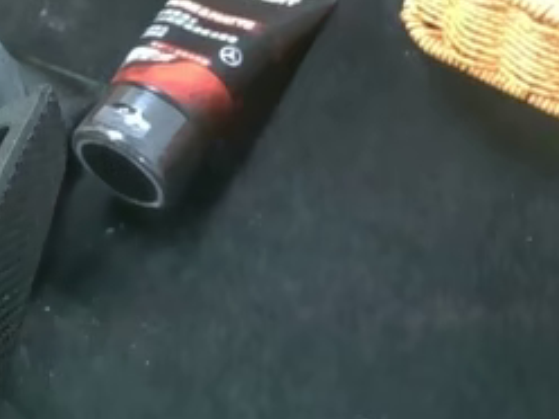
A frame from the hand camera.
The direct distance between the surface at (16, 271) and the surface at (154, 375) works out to 19.8 cm.
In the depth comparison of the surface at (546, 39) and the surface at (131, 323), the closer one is the surface at (546, 39).
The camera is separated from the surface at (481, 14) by 27.1 cm.
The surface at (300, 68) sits 32.5 cm from the camera.
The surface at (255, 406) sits 28.1 cm from the camera.
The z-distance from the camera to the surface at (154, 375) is 29.2 cm.
